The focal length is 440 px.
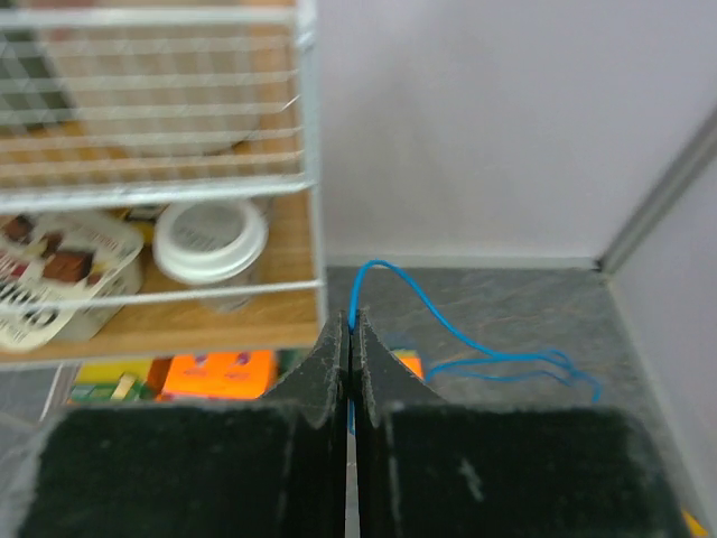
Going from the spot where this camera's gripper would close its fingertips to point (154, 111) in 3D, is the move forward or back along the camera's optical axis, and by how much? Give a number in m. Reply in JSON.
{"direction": "forward", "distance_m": 0.038}

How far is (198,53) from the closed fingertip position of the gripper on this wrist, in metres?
0.118

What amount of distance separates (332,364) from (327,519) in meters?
0.038

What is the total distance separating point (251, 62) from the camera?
0.179 m

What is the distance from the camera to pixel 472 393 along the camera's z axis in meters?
0.568

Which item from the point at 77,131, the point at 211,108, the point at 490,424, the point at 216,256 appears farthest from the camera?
the point at 216,256

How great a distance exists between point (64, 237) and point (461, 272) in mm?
528

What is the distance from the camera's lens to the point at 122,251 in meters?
0.313

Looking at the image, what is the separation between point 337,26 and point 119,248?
30.2 cm

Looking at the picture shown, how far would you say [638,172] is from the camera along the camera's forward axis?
1.918 feet

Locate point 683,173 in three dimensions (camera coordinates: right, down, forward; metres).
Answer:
(0.422, -0.124, 0.558)

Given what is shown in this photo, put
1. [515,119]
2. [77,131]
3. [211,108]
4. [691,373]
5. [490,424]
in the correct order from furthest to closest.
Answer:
1. [691,373]
2. [515,119]
3. [77,131]
4. [211,108]
5. [490,424]

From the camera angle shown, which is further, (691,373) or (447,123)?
(691,373)

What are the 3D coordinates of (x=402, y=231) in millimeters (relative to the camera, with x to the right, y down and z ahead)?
(71, -58, 672)

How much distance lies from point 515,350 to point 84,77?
57.7 centimetres

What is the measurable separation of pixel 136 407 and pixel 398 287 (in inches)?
25.03

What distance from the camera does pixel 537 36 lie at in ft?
1.461

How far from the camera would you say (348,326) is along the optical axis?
0.429 feet

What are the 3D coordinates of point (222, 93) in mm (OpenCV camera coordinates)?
(-57, -75, 185)

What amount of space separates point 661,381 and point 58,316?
2.282 ft

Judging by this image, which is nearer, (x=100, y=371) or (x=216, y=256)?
(x=216, y=256)

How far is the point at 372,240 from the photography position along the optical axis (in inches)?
27.04

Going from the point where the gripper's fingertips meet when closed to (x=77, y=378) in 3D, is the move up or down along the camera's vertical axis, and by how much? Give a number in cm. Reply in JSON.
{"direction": "down", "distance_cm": 9.5}

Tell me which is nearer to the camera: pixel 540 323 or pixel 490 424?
pixel 490 424

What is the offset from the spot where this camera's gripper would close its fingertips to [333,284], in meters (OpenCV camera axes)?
(-0.033, 0.004, 0.514)

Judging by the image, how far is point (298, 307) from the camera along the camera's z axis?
1.138 feet

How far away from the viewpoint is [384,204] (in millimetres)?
629
